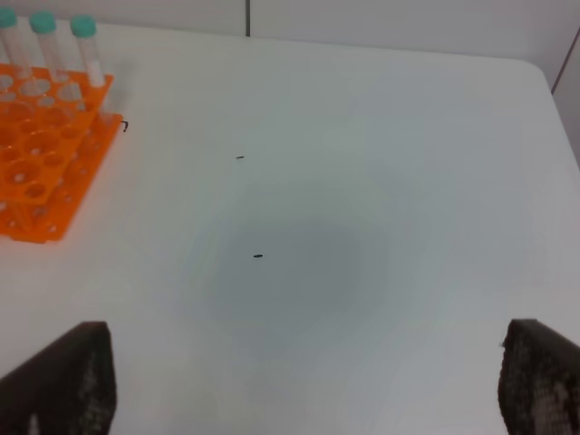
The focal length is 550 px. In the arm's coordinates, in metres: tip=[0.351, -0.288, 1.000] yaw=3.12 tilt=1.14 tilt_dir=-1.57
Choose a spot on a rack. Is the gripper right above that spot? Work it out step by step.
Rack: pixel (41, 172)
Spot straight below the gripper: below the picture
Error right in the picture ≈ -0.202 m
Error up in the picture ≈ 0.275 m
Picture right, in the arm's axes = (cos(yaw), sin(yaw)) = (cos(3.12), sin(3.12)) = (-1.000, 0.022)
Picture up, in the arm's axes = (-sin(yaw), cos(yaw)) = (-0.022, -1.000)
Move = error right × picture right + error up × picture up = -0.202 × (-1.000, 0.022) + 0.275 × (-0.022, -1.000) = (0.196, -0.279) m
Goal = tip + move = (0.351, -0.288) + (0.196, -0.279) = (0.547, -0.567) m
Length of the move = √(0.196² + (-0.279)²) = 0.341 m
Lined up (within 0.02 m)? 0.341 ≥ 0.02, so no
